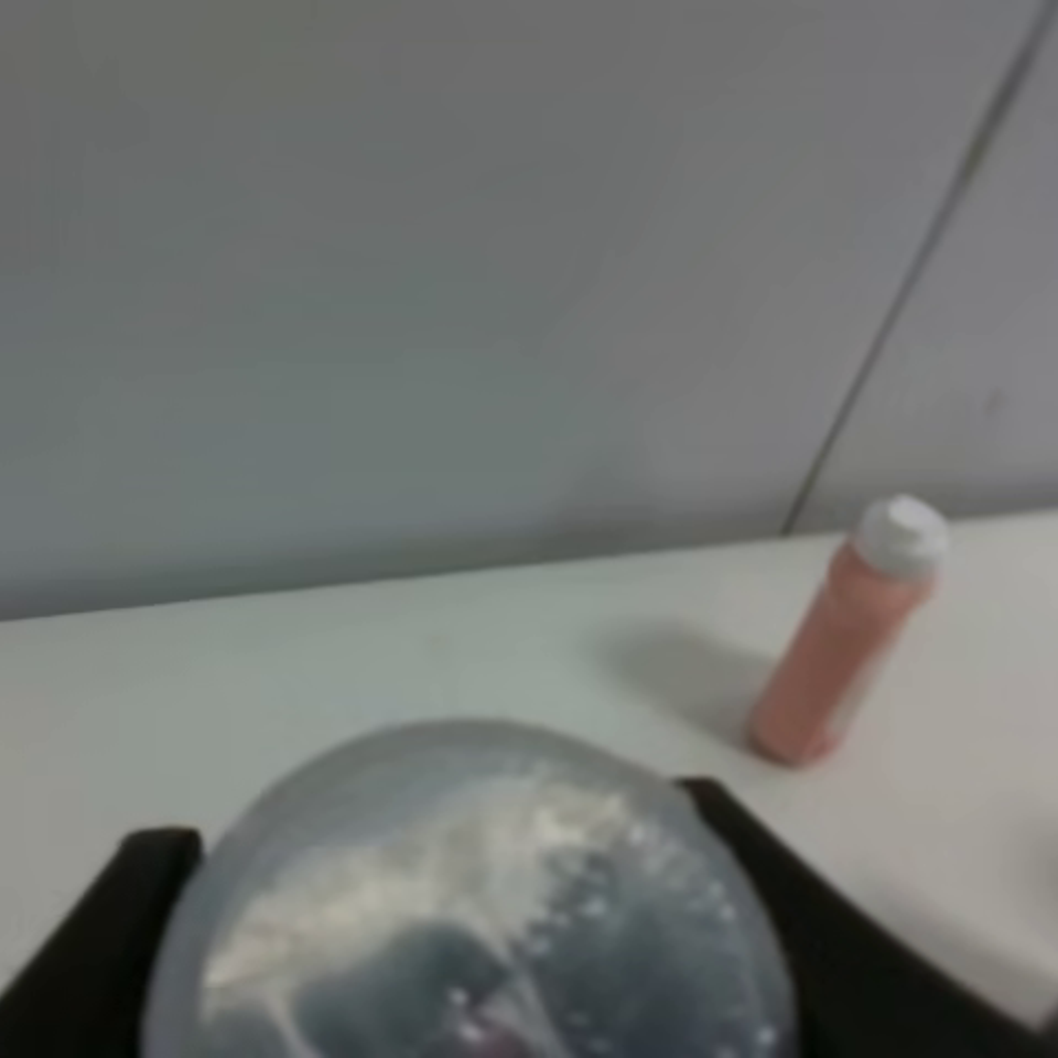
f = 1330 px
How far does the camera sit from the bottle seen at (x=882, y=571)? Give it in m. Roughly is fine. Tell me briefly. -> 0.49 meters.
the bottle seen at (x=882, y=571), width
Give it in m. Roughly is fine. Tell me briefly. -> Approximately 0.03 meters.
